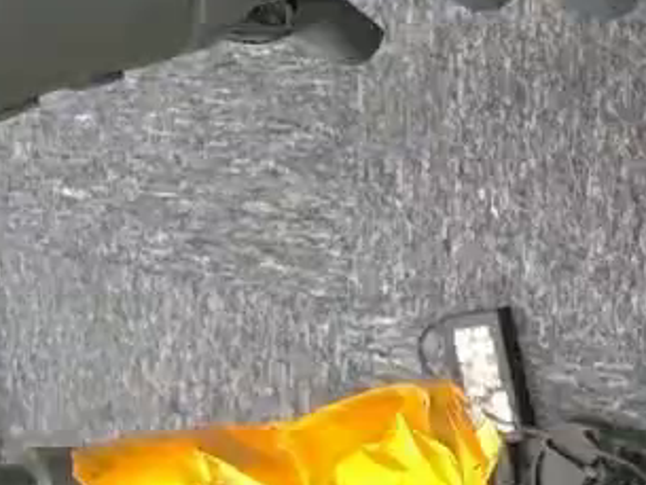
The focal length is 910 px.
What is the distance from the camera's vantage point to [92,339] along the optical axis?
3.499 feet

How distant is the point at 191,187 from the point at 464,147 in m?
0.32

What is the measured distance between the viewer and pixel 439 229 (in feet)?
2.55

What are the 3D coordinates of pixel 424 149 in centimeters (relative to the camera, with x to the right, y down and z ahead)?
(9.0, -8.0, 77.7)

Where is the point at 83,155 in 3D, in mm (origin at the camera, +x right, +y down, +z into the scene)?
(-250, -94, 1042)

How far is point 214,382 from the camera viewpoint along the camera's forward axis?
3.143 ft

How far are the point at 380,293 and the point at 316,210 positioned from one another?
3.93 inches

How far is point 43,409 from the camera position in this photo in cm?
113.0

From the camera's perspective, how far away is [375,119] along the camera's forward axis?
0.81 meters

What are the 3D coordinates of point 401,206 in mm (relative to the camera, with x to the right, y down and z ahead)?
(71, -32, 798)

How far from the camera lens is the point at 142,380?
3.356 ft

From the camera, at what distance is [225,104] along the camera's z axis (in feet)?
2.99

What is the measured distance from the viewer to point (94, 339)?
1.06m

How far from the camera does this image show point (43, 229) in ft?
3.60
